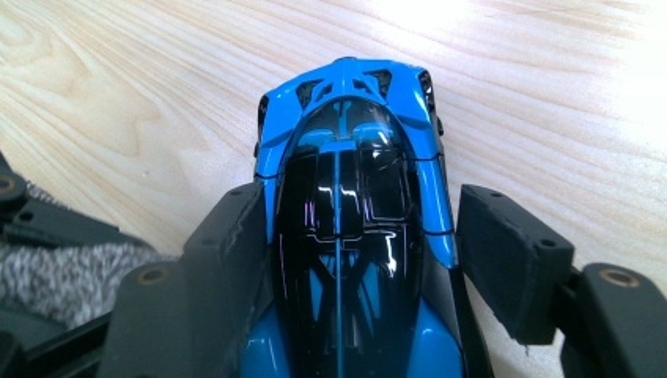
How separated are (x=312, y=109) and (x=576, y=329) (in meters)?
0.087

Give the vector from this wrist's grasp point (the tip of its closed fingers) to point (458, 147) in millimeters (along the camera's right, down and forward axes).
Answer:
(41, -23, 24)

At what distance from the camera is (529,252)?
6.6cm

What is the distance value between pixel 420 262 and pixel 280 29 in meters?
0.165

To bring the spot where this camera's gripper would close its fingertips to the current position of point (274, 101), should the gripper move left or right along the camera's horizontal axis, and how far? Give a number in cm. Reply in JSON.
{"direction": "left", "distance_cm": 2.9}

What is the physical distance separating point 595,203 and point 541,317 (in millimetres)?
71

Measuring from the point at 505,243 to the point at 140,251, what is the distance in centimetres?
9.6

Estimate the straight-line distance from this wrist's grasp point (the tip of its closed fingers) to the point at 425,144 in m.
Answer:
0.030

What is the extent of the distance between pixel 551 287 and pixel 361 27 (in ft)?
0.520

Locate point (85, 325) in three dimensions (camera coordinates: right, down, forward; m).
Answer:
(-0.056, 0.031, 0.077)

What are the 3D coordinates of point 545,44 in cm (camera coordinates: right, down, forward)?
(9.6, -6.5, 15.3)

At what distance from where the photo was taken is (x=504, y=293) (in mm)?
74

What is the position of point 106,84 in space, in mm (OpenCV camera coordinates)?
(-133, -61, 199)

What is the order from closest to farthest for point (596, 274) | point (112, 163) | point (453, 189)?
point (596, 274)
point (453, 189)
point (112, 163)

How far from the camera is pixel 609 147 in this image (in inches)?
4.90

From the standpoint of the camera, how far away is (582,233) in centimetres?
11.2

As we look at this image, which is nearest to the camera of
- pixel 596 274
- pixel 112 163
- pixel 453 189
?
pixel 596 274

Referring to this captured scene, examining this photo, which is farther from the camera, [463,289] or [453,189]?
[453,189]

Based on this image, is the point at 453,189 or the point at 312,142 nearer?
the point at 312,142

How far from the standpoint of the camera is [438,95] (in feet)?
0.493

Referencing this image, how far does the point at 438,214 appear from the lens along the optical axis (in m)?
0.086

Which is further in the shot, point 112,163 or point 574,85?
point 112,163

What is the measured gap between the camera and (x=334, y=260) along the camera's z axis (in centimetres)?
7.7

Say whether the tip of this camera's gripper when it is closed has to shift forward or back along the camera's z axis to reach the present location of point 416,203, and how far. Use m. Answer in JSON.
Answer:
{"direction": "back", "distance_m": 0.026}

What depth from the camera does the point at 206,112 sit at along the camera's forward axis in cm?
17.1

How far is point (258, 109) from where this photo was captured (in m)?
0.124

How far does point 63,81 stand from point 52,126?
0.038 metres
